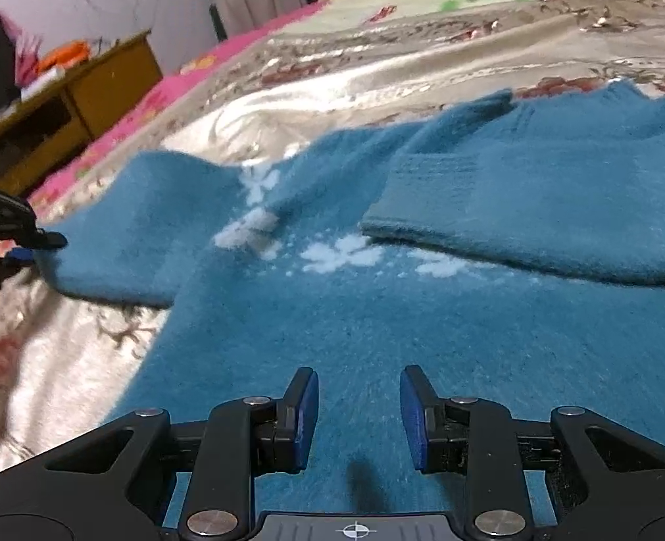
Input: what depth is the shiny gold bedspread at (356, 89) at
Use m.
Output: Maybe 0.507m.
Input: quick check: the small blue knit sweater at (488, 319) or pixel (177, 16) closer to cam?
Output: The small blue knit sweater at (488, 319) sits closer.
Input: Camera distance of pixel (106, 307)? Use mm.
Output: Somewhere near 337mm.
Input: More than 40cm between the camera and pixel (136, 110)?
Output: Yes.
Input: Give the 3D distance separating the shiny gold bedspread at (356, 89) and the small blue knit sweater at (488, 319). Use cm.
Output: 37.2cm
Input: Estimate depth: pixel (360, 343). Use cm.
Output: 22.8cm, roughly.
